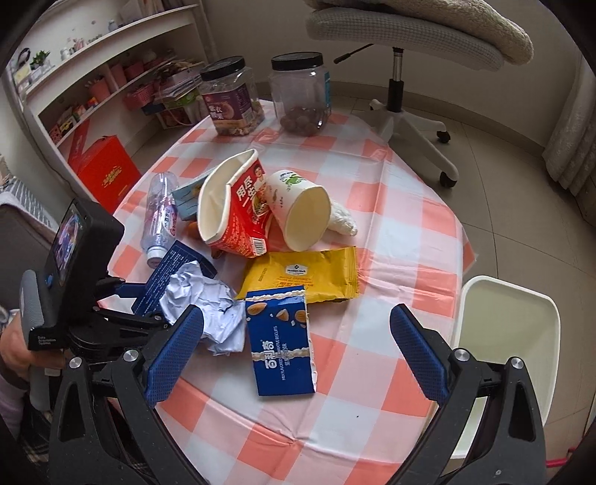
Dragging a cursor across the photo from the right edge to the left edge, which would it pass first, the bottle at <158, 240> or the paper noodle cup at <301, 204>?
the paper noodle cup
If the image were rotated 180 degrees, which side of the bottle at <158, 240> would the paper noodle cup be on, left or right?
left
